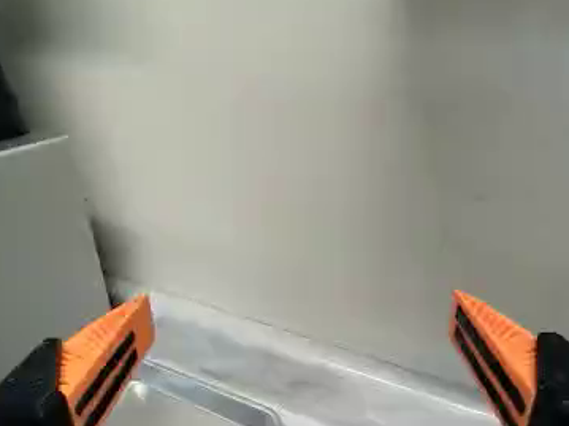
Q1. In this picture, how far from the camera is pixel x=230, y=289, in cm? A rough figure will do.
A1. 46 centimetres.

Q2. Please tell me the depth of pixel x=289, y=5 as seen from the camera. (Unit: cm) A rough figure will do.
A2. 31 centimetres.

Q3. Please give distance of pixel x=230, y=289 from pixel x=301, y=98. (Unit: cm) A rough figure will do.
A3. 25 centimetres.

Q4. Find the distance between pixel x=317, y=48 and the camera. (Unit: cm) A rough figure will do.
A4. 31 centimetres.

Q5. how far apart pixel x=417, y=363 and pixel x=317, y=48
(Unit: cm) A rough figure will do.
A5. 33 centimetres.

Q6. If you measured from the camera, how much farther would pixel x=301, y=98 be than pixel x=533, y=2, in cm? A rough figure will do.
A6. 9 centimetres.

